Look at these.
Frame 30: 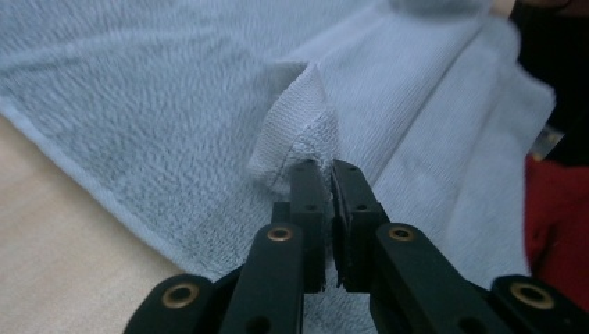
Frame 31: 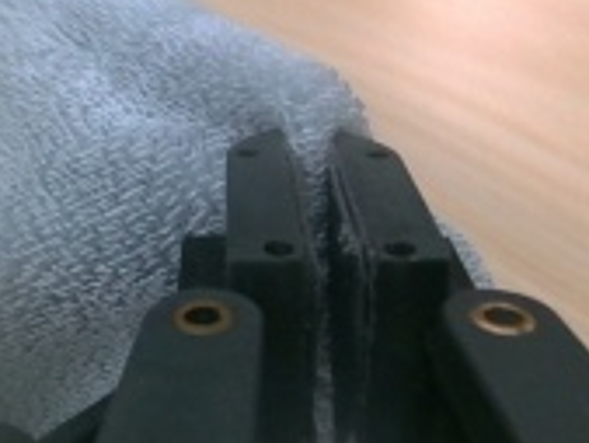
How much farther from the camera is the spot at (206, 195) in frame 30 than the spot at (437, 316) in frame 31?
3.7 cm
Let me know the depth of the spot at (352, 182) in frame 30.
about 8.9 cm
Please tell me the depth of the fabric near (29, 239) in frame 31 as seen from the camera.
about 12.2 cm
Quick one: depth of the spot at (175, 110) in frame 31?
about 14.7 cm
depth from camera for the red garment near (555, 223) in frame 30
about 22.8 cm
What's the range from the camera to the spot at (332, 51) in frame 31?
about 35.3 cm
